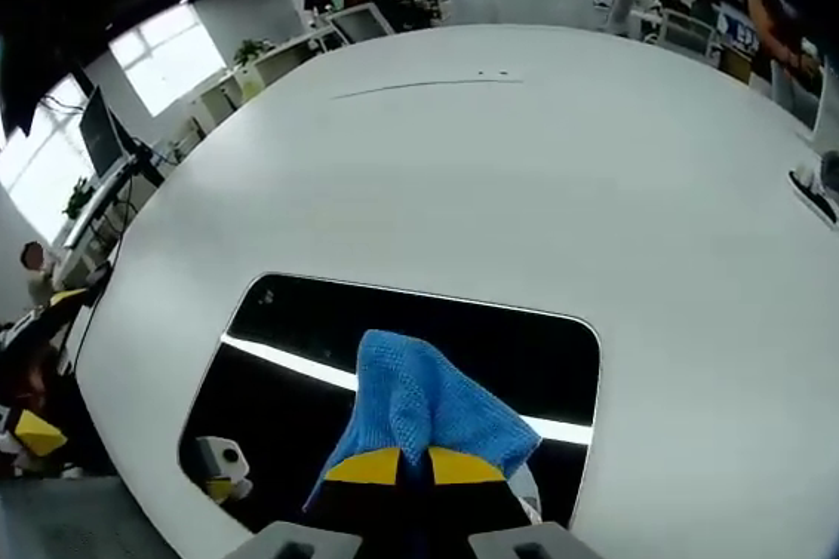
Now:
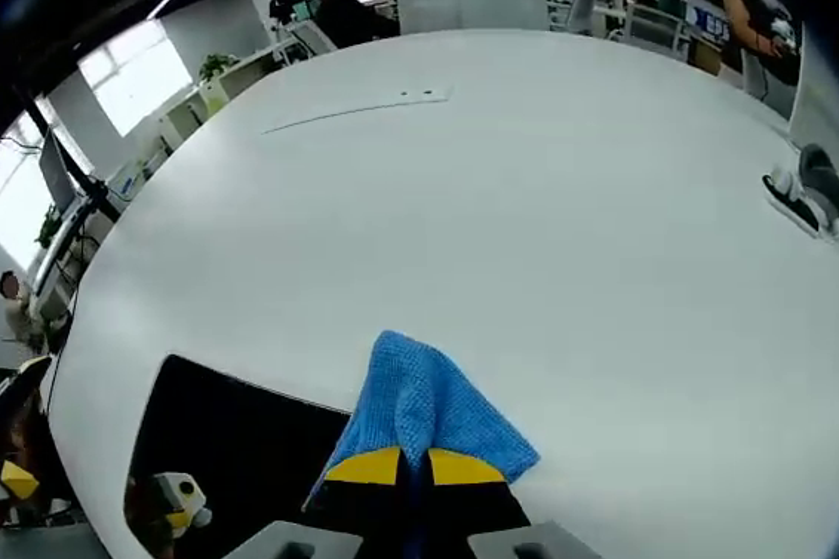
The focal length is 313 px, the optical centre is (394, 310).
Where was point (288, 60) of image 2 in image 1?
[325, 47]
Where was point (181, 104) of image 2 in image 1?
[215, 87]
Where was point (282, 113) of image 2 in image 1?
[353, 83]
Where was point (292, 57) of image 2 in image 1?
[328, 45]
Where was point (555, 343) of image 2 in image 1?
[650, 261]
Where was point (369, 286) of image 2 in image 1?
[494, 210]
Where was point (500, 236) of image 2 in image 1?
[594, 184]
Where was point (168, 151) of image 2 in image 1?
[200, 133]
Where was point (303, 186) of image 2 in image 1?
[402, 136]
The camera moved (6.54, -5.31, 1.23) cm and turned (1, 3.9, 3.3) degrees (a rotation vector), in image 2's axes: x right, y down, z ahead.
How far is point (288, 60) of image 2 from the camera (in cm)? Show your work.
In image 1: (325, 47)
Lens distortion: too large to triangulate
Depth ≈ 248.0 cm
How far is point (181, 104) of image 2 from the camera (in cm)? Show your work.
In image 1: (215, 87)
Lens distortion: too large to triangulate
Depth ≈ 304.9 cm
